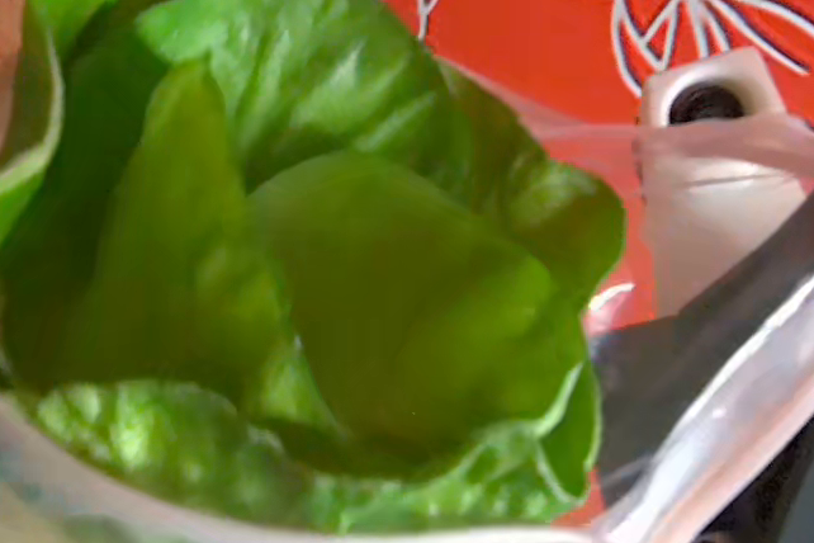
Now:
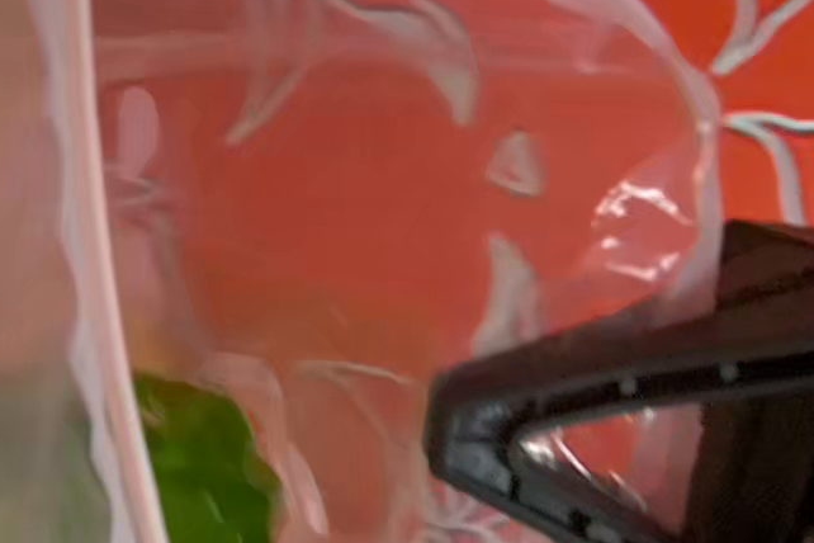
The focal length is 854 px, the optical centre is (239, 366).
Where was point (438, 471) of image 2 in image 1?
moved
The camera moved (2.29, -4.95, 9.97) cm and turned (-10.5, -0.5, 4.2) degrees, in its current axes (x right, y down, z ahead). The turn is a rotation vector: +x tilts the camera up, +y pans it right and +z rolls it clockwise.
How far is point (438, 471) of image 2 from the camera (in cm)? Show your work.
Same point in image 1: it moved, so can't triangulate
Estimated depth ~ 15.6 cm
